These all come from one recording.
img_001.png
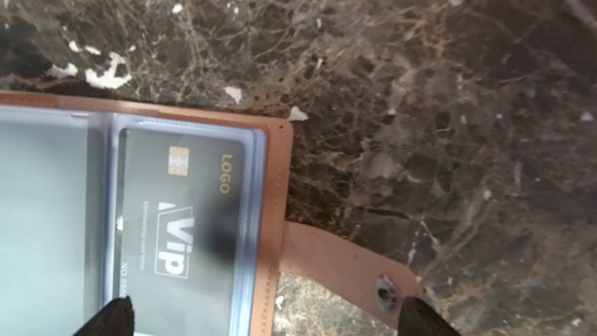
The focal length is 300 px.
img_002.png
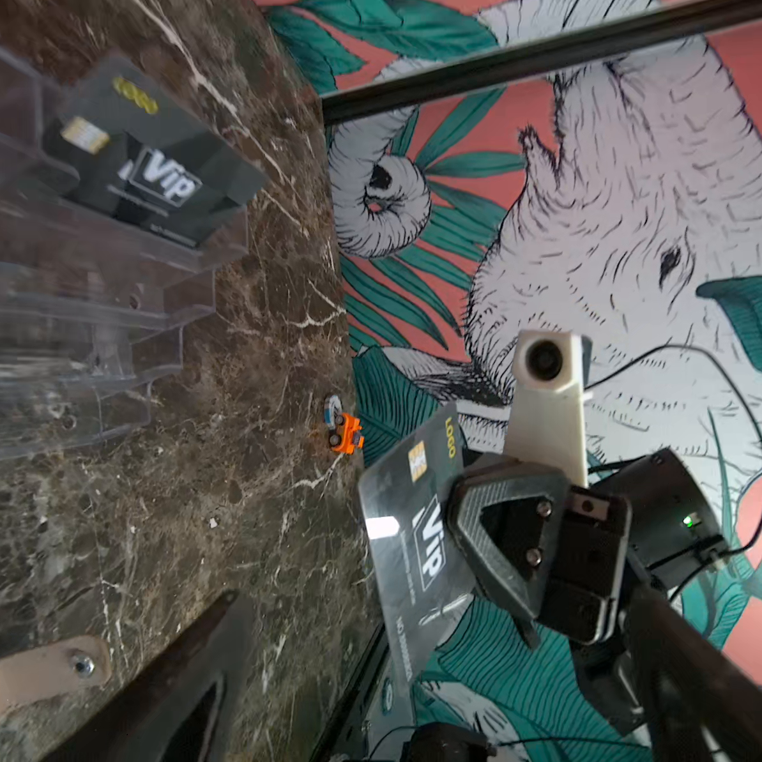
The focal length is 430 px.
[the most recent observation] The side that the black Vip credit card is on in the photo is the left.
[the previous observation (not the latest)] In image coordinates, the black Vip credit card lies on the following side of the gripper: left.
